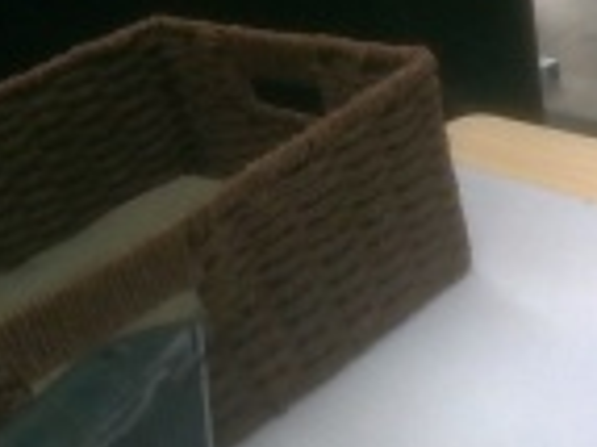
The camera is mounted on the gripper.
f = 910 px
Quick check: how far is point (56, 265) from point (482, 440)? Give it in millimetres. Best guess: 316 millimetres.
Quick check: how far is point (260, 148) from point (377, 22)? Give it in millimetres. Best guess: 1042 millimetres.
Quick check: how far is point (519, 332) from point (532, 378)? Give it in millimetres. Best guess: 36 millimetres.
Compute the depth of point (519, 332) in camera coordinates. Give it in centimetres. The camera is 43.1 centimetres from point (519, 332).
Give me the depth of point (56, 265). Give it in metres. Somewhere near 0.589 metres.
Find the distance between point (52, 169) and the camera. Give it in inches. 23.9 inches or so.
